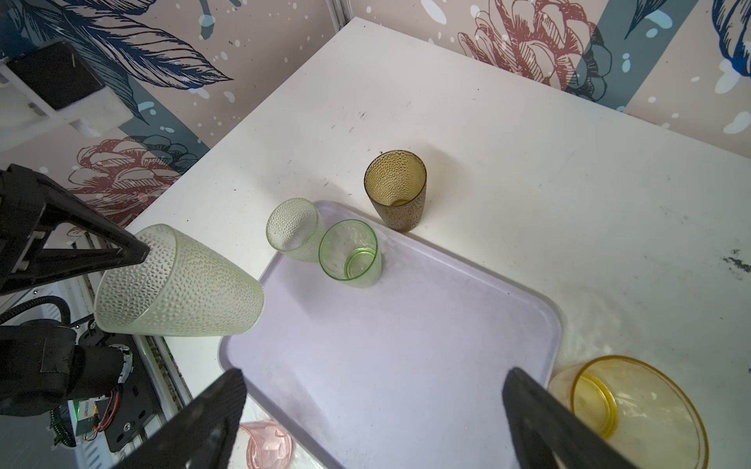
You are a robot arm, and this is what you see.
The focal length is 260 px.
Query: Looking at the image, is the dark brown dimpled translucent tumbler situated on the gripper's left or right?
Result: right
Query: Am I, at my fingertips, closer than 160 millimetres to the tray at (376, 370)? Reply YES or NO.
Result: NO.
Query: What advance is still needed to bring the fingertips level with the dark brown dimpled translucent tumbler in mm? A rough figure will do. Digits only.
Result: 300
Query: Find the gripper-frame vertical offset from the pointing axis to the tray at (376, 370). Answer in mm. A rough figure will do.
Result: down by 205
